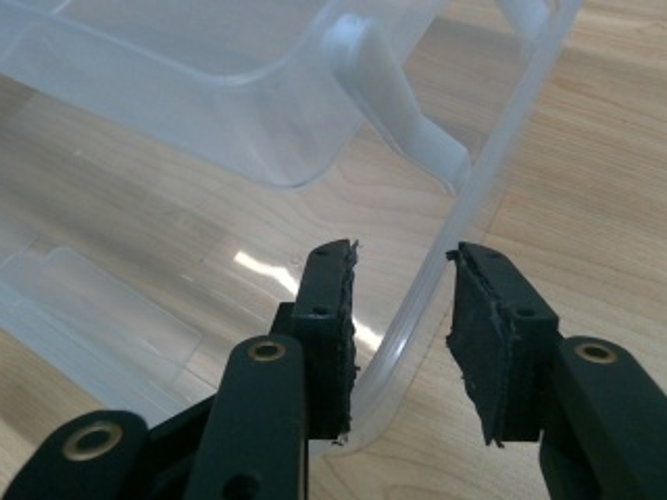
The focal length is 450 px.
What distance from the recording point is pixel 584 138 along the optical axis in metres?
0.223

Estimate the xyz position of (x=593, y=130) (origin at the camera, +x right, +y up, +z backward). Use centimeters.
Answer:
(13.4, 6.2, -22.4)

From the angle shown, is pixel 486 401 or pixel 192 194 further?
pixel 192 194

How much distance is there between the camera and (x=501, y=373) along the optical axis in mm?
75

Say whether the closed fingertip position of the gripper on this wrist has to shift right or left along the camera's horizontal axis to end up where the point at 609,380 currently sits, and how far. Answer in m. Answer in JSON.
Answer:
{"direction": "right", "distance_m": 0.023}

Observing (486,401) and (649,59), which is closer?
(486,401)

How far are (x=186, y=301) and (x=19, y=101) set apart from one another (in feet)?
0.684

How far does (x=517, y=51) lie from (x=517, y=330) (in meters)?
0.240

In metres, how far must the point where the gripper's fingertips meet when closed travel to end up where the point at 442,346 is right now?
0.090

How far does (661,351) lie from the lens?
0.563ft

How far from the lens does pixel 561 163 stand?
0.219m

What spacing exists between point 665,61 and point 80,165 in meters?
0.338

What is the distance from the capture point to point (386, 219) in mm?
222

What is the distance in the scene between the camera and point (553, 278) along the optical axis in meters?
0.193

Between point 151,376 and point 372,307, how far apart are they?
105 mm

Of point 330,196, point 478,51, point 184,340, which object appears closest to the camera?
point 184,340

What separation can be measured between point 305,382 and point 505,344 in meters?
0.034

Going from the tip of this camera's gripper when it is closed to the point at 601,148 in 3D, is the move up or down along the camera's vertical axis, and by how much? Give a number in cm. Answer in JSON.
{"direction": "up", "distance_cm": 5.9}

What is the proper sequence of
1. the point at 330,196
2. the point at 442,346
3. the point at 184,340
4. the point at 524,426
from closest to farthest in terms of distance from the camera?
the point at 524,426 < the point at 442,346 < the point at 184,340 < the point at 330,196

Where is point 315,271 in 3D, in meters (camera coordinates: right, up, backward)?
(-0.003, -0.005, -0.094)

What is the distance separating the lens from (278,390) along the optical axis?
0.064 m

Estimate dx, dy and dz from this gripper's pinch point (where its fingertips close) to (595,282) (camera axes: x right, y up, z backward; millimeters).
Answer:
(98, -6, -78)

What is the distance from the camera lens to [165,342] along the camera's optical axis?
0.215 meters

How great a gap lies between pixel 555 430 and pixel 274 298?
0.157 meters

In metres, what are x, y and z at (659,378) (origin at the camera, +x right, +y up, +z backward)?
(0.128, -0.050, -0.168)

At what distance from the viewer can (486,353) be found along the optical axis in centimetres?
8.1
